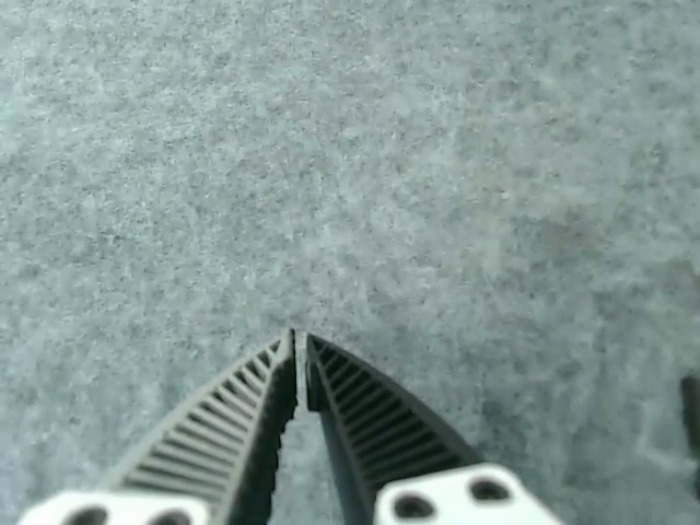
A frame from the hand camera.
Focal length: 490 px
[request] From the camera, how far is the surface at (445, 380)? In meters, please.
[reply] 0.155 meters.
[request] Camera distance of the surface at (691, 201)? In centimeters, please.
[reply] 16.7 centimeters.
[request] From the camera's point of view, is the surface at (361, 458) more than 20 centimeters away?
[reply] No.
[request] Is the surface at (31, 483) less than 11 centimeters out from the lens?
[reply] No.
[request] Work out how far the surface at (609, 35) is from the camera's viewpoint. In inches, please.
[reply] 7.5 inches.
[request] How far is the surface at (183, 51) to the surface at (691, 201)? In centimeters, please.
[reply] 20.1 centimeters.
